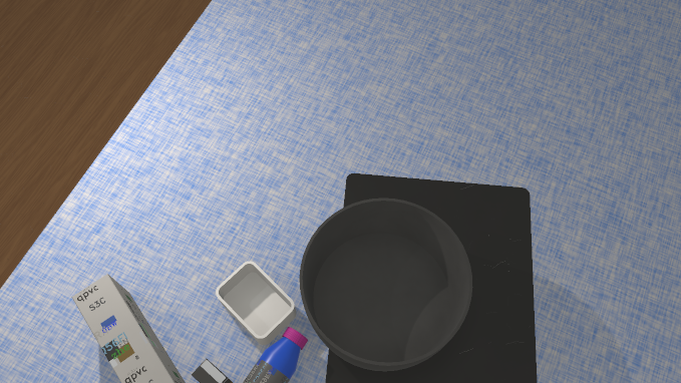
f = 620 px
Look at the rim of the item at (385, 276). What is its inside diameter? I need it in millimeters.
approx. 194 millimeters
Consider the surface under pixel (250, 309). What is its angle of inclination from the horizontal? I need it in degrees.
approx. 0 degrees
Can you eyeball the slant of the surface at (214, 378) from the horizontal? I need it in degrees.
approx. 0 degrees
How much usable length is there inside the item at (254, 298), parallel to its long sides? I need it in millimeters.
approx. 82 millimeters
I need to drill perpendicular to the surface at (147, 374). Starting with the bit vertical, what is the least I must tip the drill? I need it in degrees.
approx. 0 degrees
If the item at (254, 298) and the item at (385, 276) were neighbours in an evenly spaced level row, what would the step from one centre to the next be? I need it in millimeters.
approx. 159 millimeters
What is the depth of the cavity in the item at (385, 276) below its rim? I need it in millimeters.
approx. 89 millimeters
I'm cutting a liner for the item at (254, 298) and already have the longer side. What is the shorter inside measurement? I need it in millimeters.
approx. 56 millimeters
